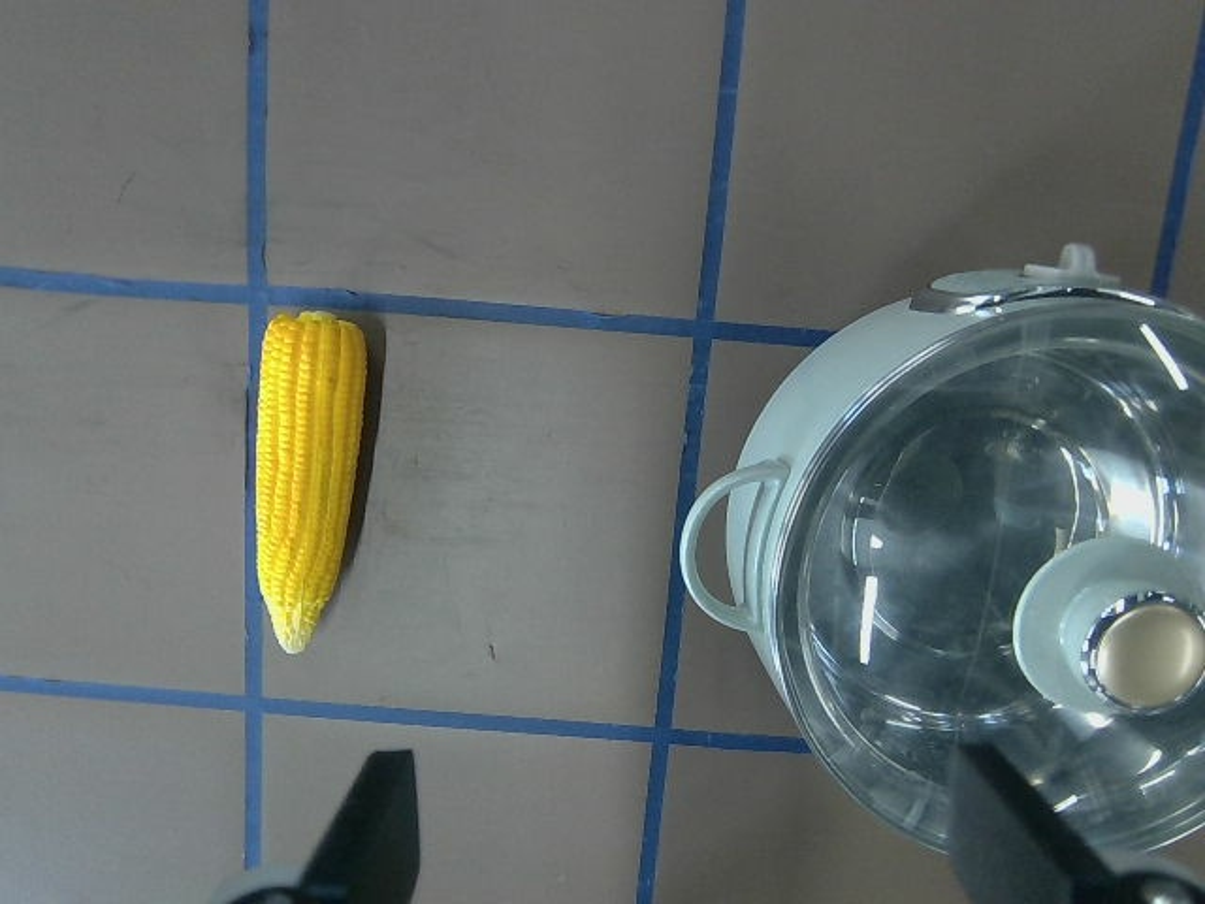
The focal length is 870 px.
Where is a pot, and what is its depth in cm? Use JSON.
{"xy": [964, 498], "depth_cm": 44.0}
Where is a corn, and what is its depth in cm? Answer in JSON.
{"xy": [315, 358], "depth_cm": 43.0}
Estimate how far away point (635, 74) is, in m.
0.45
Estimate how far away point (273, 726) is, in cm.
51.5
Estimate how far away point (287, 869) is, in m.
0.53
